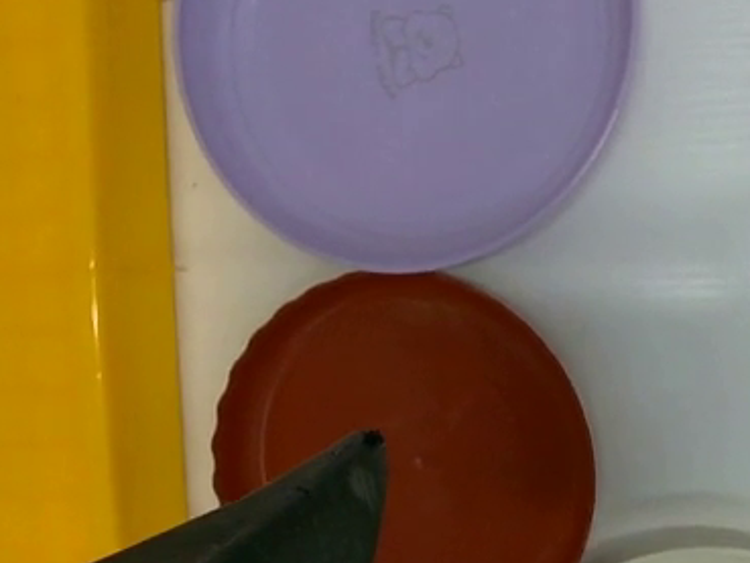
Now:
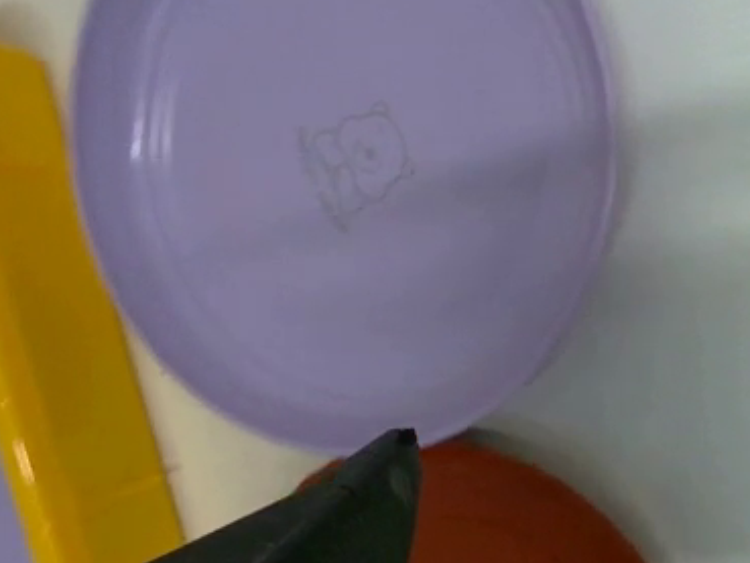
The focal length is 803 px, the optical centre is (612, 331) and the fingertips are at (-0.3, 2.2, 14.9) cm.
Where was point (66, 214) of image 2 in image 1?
[153, 26]
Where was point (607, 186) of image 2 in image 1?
[613, 110]
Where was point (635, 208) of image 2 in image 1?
[627, 131]
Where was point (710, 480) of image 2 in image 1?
[646, 347]
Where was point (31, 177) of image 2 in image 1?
out of view
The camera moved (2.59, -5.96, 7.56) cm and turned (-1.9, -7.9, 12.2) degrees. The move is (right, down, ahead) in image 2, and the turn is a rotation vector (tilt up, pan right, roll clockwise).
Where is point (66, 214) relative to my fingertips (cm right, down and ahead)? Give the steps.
Same point in image 1: (153, 26)
Lens distortion: small
Corrected for the turn = (153, 26) rotated by (1.9, 7.9, -12.2) degrees = (233, 105)
Disparity in x = 233 - 66 = 167 px
Pixels from centre = 233 - 612 = -379 px
Depth = (focal length * move right - pixels from centre * move ahead) / disparity = (803 * 2.59 - (-379) * 7.56) / 167 = (2079.77 - (-2865.24)) / 167 = 4945.01 / 167 = 29.6 cm
Right of the camera: about -20.4 cm
Down from the camera: about -4.4 cm
Offset = (right, down, depth) - fingertips = (-20.4, -4.4, 29.6) - (-0.3, 2.2, 14.9) = (-20.1, -6.6, 14.7) cm
If I closed now, would that point be between the fingertips? no
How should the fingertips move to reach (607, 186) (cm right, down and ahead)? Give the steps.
Same point in image 1: (613, 110)
Lens distortion: small
Corrected for the turn = (613, 110) rotated by (1.9, 7.9, -12.2) degrees = (674, 73)
Disparity in y = 73 - 186 = -113 px
Pixels from centre = 73 - 331 = -258 px
Depth = (focal length * move down - pixels from centre * move ahead) / disparity = (803 * (-5.96) - (-258) * 7.56) / (-113) = (-4785.88 - (-1950.48)) / (-113) = -2835.4 / (-113) = 25.1 cm
Right of the camera = (x - centre x) * depth / focal length = (607 - 612) * 25.1 / 803 = -0.2 cm
Down from the camera = (y - centre y) * depth / focal length = (186 - 331) * 25.1 / 803 = -4.5 cm
Offset = (right, down, depth) - fingertips = (-0.2, -4.5, 25.1) - (-0.3, 2.2, 14.9) = (0.1, -6.7, 10.2) cm
If I closed now, would that point be between the fingertips? no
